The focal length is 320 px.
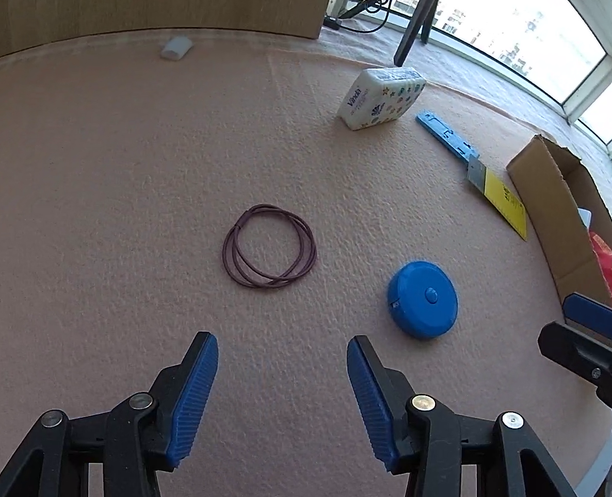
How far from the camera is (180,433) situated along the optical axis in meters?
0.067

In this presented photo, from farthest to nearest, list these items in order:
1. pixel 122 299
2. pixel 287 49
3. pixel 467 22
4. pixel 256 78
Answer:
pixel 467 22
pixel 287 49
pixel 256 78
pixel 122 299

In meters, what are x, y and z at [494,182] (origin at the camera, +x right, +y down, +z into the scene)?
(0.198, -0.069, 0.285)

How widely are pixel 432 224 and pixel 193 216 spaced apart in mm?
171

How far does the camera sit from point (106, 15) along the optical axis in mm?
221

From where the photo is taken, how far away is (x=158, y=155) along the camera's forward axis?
0.185m

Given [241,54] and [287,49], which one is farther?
[287,49]

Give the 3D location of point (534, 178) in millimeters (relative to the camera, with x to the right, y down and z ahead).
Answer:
(258, -79, 283)

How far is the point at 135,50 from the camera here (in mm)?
233

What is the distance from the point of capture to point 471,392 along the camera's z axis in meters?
0.176

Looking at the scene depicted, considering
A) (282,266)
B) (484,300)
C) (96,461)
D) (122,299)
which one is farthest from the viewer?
(484,300)

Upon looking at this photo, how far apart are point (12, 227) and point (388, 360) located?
24.1 centimetres

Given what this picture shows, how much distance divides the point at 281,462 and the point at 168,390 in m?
0.085

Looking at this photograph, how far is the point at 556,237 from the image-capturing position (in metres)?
0.260

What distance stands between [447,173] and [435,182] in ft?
0.088

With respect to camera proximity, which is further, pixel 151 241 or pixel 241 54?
pixel 241 54

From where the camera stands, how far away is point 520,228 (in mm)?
276

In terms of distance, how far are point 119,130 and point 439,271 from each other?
239 mm

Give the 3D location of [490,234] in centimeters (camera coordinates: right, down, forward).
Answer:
(16.8, -1.3, 25.3)

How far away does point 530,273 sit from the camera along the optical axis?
0.253 metres

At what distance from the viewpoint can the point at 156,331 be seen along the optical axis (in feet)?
0.455

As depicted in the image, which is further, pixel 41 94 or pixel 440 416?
pixel 41 94

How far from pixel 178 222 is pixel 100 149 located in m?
0.084
